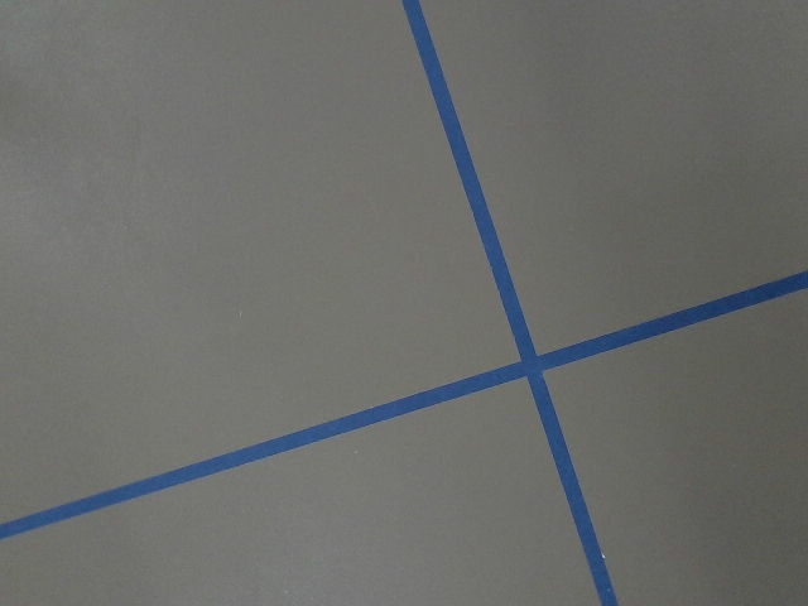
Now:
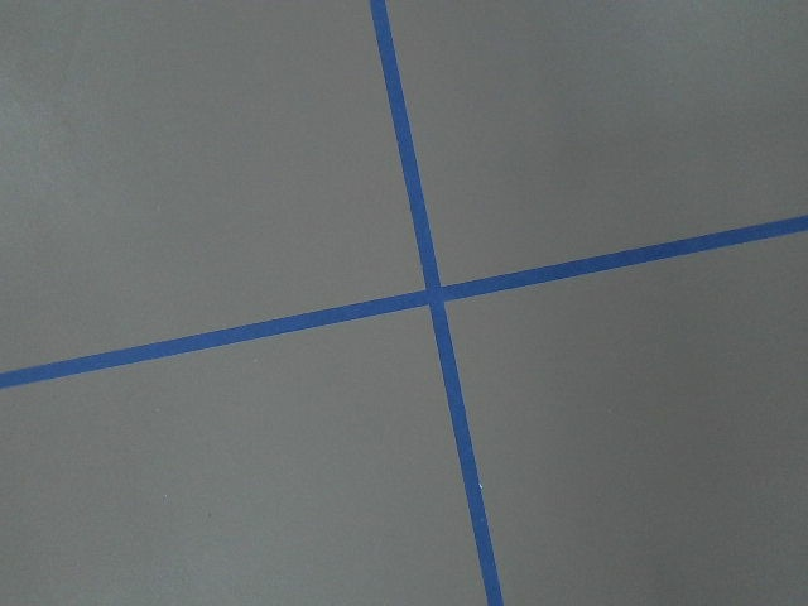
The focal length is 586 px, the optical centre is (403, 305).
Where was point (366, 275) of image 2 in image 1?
[457, 354]
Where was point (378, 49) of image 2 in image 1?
[440, 117]
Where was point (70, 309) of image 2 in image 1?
[169, 421]
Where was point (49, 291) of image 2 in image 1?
[147, 405]
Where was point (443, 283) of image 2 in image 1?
[539, 352]
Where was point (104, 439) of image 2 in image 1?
[219, 544]
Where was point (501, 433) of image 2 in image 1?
[619, 500]
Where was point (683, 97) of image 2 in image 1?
[780, 119]
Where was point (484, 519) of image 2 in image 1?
[610, 589]
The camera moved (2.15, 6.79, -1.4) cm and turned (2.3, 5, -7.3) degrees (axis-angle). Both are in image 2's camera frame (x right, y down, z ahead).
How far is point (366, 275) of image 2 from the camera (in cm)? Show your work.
Match in image 1: (457, 354)
Lens distortion: small
Without the rotation = (457, 354) rotated by (-2.3, -5, 7.3) degrees = (398, 381)
Disparity in y = 381 − 275 = 106 px
Pixels from centre = 381 − 305 = 76 px
Depth = (focal length × move down − pixels from centre × move ahead) ÷ disparity = (586 × 6.79 − 76 × (-1.4)) ÷ 106 = (3978.94 − (-106.4)) ÷ 106 = 4085.34 ÷ 106 = 38.5 cm
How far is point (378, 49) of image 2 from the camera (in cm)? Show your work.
Match in image 1: (440, 117)
Lens distortion: small
Without the rotation = (440, 117) rotated by (-2.3, -5, 7.3) degrees = (411, 146)
Disparity in y = 146 − 49 = 97 px
Pixels from centre = 146 − 305 = -159 px
Depth = (focal length × move down − pixels from centre × move ahead) ÷ disparity = (586 × 6.79 − (-159) × (-1.4)) ÷ 97 = (3978.94 − 222.6) ÷ 97 = 3756.34 ÷ 97 = 38.7 cm
